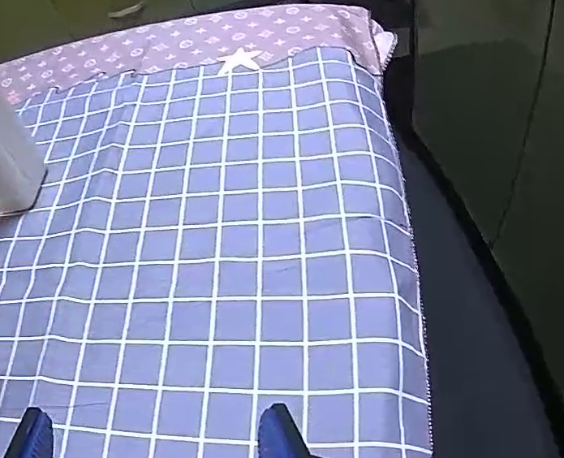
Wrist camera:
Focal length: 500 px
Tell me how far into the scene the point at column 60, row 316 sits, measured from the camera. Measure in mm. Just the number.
285
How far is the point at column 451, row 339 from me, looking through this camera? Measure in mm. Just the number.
954
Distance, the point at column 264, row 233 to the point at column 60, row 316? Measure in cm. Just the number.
13.8
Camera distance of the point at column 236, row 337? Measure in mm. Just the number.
267
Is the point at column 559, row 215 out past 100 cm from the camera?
no
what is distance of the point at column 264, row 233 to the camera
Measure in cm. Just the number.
30.8
